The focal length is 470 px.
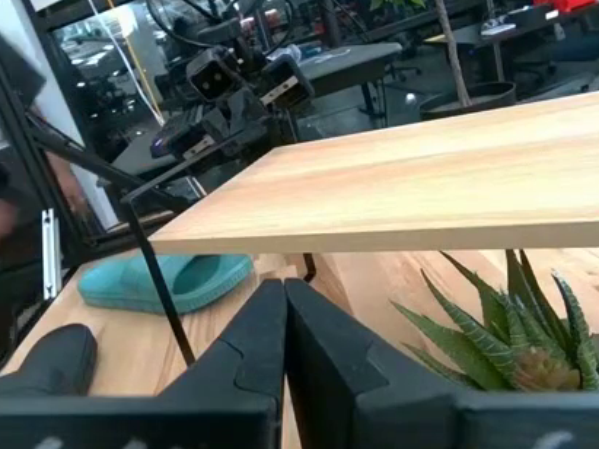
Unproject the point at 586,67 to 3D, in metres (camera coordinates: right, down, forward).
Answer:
(2.083, -1.150, 3.691)

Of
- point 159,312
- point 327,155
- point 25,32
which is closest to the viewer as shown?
point 327,155

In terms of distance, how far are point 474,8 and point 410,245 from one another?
373.5 cm

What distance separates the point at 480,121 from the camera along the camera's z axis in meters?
0.36

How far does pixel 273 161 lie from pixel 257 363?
1.274 ft

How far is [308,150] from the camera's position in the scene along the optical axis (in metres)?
0.44

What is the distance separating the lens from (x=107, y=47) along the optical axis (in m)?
3.51

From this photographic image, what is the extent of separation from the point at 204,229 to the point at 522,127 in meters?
0.22

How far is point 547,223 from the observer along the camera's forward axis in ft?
0.66

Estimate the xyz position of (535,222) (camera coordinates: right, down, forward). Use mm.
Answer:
(95, -1, 205)

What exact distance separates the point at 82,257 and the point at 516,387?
74.4cm

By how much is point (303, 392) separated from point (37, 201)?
2.586 ft

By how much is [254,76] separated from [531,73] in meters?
3.83

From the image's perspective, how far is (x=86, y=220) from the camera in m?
0.80

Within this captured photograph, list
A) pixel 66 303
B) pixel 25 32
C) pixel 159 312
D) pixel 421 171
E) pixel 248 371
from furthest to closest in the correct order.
pixel 25 32 → pixel 66 303 → pixel 159 312 → pixel 421 171 → pixel 248 371

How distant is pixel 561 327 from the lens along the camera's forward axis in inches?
8.71

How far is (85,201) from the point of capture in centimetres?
79.8

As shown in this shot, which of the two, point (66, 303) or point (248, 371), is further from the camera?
point (66, 303)

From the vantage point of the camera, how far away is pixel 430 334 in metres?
0.24

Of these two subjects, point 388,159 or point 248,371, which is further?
point 388,159

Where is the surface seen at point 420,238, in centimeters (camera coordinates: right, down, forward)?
(5.6, 0.6, 23.0)

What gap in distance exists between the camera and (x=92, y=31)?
3469 mm

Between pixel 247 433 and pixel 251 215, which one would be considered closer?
pixel 247 433
